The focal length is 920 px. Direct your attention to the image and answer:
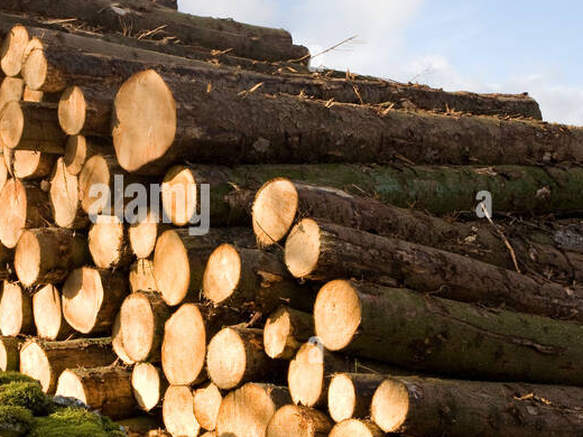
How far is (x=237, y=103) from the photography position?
582 centimetres

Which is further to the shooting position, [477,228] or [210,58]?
[210,58]

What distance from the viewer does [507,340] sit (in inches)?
208

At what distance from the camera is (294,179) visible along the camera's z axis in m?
5.96

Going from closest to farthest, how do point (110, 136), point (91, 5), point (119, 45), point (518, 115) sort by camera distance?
point (110, 136) < point (119, 45) < point (91, 5) < point (518, 115)

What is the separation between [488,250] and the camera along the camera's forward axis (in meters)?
6.30

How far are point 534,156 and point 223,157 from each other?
3.45m

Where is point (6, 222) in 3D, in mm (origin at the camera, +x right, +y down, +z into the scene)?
(-1939, 21, 6042)

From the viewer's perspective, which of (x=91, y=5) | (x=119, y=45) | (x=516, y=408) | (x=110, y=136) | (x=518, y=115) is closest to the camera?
(x=516, y=408)

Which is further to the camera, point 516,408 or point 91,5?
point 91,5

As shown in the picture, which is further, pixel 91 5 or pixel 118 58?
pixel 91 5

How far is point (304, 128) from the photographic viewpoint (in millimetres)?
6271

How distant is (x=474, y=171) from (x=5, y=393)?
4541 millimetres

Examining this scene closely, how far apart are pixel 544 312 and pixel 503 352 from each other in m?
0.82

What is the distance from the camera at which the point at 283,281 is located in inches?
194

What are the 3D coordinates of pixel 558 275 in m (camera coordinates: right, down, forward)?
(1.83, 0.40, 6.73)

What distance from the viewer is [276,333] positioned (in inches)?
187

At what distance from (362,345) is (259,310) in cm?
61

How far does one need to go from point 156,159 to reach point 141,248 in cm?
53

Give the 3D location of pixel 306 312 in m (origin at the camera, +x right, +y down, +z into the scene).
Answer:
(0.07, 0.50, 4.95)

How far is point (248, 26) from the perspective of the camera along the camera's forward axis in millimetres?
10724

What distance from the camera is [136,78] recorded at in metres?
5.57

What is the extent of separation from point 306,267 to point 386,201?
1702 mm
